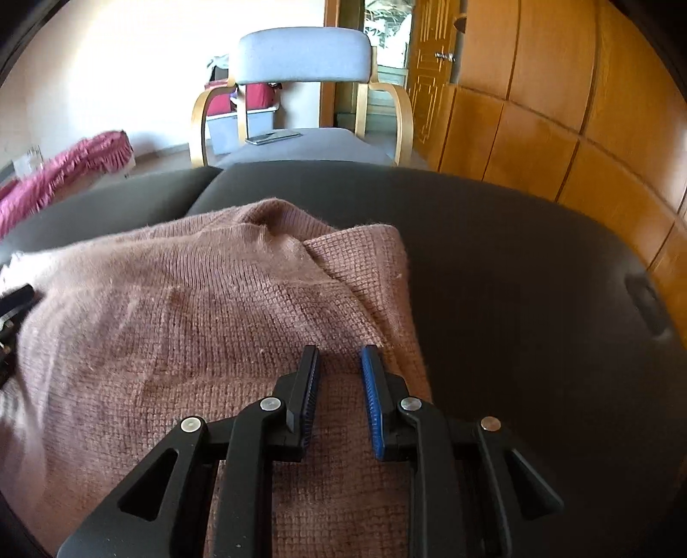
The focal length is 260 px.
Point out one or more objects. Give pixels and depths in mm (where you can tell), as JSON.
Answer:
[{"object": "desk", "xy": [515, 258], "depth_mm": 222}, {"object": "phone", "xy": [273, 137], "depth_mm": 670}, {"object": "chair", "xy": [301, 56]}]

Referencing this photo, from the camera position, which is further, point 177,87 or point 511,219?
point 177,87

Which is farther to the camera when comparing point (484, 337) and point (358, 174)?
point (358, 174)

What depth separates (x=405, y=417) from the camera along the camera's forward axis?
7.3 cm

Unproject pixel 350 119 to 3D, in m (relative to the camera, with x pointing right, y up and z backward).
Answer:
(0.146, 1.916, -2.620)

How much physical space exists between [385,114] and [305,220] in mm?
3429

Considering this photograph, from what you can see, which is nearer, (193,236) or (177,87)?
(193,236)

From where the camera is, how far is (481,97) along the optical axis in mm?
791

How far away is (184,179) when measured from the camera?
308 mm

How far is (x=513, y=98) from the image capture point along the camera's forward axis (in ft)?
2.050

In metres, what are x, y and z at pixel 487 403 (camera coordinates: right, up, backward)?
(0.089, -0.070, -0.126)

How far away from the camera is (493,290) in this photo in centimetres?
18.9

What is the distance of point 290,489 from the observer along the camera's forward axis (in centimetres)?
7.9

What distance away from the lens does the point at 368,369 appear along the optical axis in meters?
0.100

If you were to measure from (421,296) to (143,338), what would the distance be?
0.578ft

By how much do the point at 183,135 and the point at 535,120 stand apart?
2.641m

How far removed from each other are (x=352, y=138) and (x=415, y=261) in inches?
25.55

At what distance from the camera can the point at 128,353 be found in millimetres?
96
